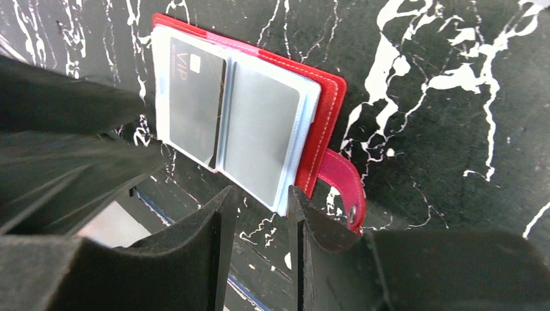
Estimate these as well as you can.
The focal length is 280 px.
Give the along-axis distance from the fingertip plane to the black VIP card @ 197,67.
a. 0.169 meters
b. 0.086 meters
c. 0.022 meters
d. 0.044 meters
b
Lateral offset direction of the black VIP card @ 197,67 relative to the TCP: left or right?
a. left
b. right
a
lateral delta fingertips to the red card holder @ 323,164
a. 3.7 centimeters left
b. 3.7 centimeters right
b
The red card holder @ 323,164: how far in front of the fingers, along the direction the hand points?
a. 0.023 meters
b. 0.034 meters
a
